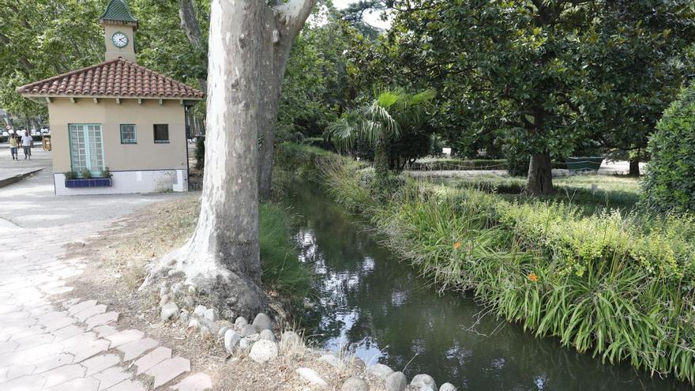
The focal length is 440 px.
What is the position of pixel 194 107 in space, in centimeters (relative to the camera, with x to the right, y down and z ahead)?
(-773, -443, 2247)

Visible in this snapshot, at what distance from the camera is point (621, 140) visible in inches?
342

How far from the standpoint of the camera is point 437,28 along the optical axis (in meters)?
9.67

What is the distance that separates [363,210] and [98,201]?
7.11m

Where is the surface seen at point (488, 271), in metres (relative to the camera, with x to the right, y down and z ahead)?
(1.92, 1.03, 6.04)

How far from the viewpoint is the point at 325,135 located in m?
14.1

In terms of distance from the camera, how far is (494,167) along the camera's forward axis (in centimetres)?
2048

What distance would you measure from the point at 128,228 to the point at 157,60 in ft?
33.1

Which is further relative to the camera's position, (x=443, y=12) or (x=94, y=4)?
(x=94, y=4)

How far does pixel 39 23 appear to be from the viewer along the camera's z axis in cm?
1805

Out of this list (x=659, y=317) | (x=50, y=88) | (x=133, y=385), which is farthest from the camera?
(x=50, y=88)

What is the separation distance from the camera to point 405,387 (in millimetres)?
3275

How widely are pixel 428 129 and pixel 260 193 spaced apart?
4.26 metres

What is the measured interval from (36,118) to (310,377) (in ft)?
196

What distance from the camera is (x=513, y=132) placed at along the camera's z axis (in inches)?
369

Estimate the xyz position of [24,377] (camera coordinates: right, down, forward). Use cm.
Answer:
(-237, 134, 326)

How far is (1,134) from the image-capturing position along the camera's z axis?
152 feet

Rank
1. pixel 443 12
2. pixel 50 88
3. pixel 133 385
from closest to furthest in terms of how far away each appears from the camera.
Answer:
1. pixel 133 385
2. pixel 443 12
3. pixel 50 88

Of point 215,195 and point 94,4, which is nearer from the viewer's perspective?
point 215,195

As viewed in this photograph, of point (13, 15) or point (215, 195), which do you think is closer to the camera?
point (215, 195)

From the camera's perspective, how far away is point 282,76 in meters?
8.33

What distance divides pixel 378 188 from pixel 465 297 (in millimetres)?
4670

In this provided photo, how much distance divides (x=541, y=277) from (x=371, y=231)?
515cm
